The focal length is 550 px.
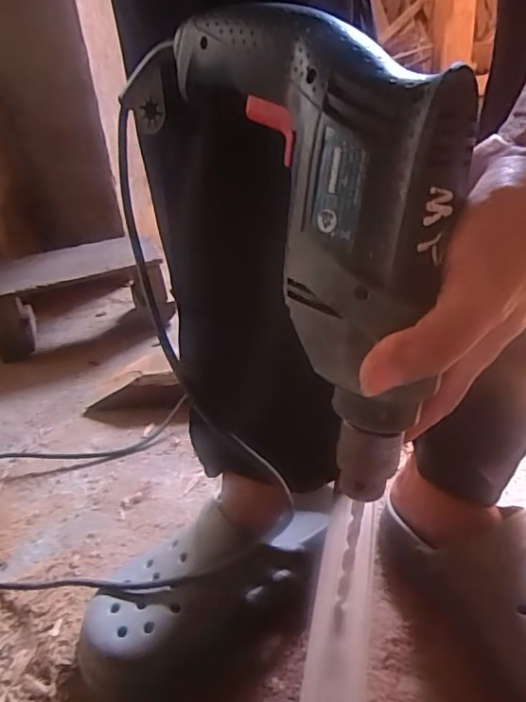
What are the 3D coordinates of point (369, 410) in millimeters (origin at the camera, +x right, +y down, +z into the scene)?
(51, 28, 263)

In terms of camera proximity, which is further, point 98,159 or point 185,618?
point 98,159

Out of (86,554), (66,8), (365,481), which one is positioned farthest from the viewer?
(66,8)

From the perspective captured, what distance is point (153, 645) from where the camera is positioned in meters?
0.429

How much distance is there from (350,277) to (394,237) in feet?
0.082

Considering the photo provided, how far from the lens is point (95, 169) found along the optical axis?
3.733ft

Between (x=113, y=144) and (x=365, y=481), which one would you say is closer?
(x=365, y=481)

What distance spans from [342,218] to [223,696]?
1.265ft

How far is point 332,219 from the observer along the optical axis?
0.775 ft

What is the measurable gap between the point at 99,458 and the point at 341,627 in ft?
1.516

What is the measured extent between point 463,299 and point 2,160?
3.616 feet

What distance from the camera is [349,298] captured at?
0.240m

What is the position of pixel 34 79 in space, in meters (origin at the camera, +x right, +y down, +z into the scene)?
(-0.470, -0.558, 1.099)

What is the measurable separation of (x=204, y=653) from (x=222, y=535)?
9.1cm

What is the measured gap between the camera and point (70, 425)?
2.541 ft

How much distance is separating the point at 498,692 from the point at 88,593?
0.360 meters

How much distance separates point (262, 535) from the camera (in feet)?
1.458

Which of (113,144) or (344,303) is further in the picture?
(113,144)

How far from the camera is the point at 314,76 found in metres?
0.237

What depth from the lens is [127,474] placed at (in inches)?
26.65

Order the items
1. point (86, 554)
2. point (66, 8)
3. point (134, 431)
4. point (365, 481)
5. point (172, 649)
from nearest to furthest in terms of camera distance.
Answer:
1. point (365, 481)
2. point (172, 649)
3. point (86, 554)
4. point (134, 431)
5. point (66, 8)

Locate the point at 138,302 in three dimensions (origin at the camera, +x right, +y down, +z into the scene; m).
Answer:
(-0.245, -0.098, 1.072)

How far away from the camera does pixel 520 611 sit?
16.12 inches
